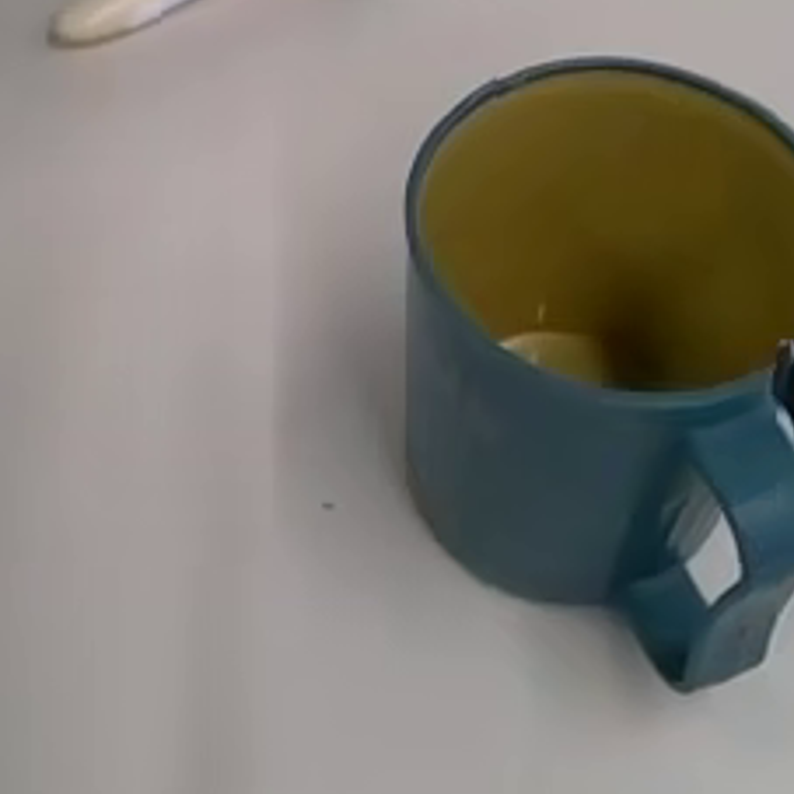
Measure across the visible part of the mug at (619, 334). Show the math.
Actual size ≈ 11.2 cm
Edges: (599, 603), (640, 63)
Size in pixels = √((640 − 599)² + (603 − 63)²) = 542 px
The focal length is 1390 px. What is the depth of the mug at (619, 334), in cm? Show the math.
Depth = focal length × actual size / size in pixels = 1390 × 11.2 / 542 = 28.7 cm
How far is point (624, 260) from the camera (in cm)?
29.5
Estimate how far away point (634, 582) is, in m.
0.283
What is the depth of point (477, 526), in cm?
28.8
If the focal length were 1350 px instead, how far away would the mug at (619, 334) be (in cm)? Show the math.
Depth = focal length × actual size / size in pixels = 1350 × 11.2 / 542 = 27.9 cm
